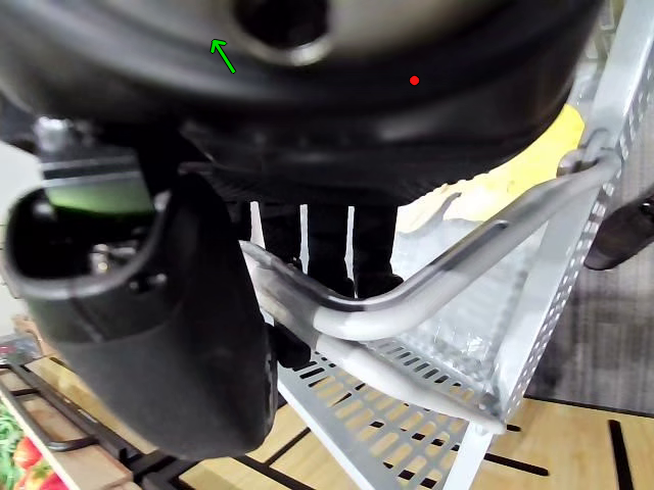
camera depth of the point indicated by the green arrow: 4 centimetres
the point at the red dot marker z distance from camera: 5 centimetres
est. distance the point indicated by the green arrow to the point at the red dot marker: 3 centimetres
